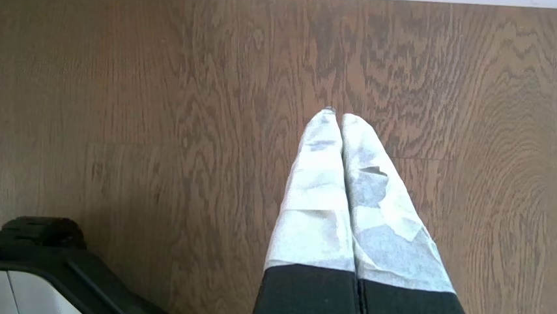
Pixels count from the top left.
what depth is the brown wood floor at <531, 172> at
Use m. Number only. Answer: 0.554
Guess how far the spot at pixel <176, 194> is from the lens. Use m. Number only. Answer: 0.587
Range to the spot at pixel <412, 150>? Use m. Number only. Answer: 0.564
Estimate the distance from the camera to the spot at pixel <303, 18>. Use m. Number only. Answer: 0.572
